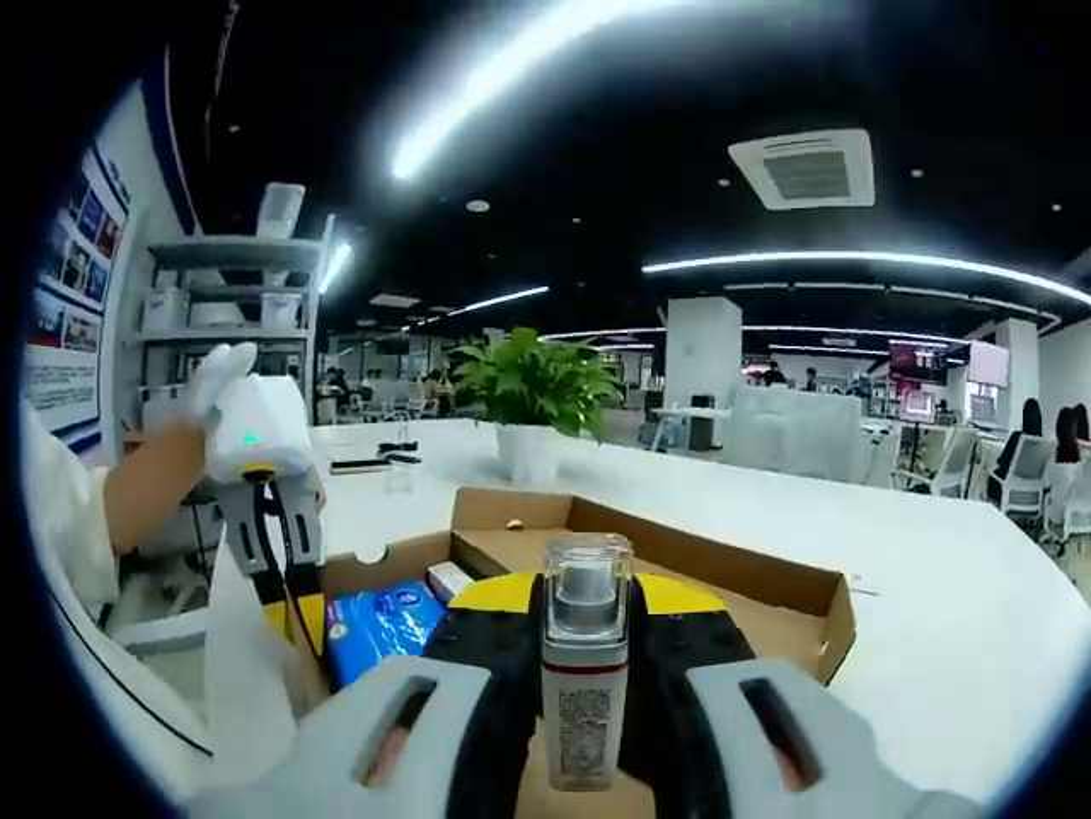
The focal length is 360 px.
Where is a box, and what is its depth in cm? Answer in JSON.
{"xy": [750, 582], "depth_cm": 25.6}
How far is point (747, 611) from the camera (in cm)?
22.6
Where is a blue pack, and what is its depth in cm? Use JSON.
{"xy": [377, 623], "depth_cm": 18.8}
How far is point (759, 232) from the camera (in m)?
2.840
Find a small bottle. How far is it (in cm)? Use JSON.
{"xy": [583, 681], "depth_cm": 8.8}
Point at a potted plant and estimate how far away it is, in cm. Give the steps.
Pixel: (532, 401)
Edges: (492, 421), (600, 360)
Size in the image = √((600 - 492)² + (421 - 360)²) = 124 px
Physical size ≈ 27.2 cm
Depth = focal length · physical size / size in the image = 360 · 27.2 / 124 = 79.0 cm
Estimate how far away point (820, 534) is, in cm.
46.9
